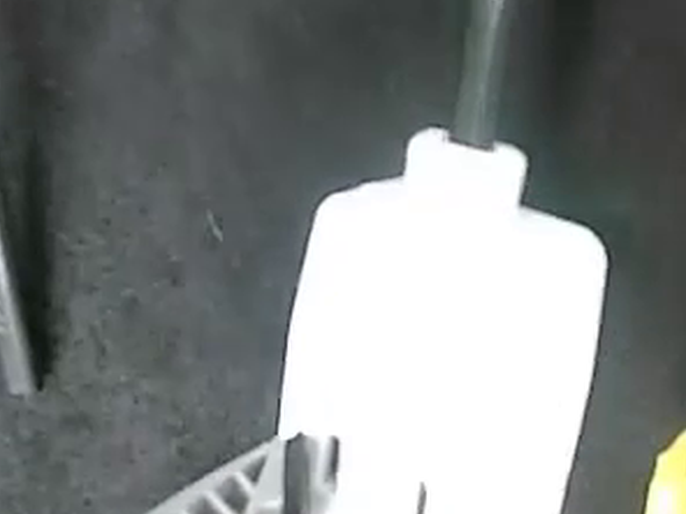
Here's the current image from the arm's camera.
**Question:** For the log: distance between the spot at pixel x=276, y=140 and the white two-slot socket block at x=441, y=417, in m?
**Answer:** 0.039 metres

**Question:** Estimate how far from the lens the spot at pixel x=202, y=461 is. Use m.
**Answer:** 0.137 metres

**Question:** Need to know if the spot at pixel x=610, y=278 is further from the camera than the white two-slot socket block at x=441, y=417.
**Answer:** yep

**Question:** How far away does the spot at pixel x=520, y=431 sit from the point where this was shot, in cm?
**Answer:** 10.7 centimetres

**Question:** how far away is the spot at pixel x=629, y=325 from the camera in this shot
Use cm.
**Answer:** 12.9 centimetres

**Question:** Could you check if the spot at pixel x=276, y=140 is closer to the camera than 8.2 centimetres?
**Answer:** nope

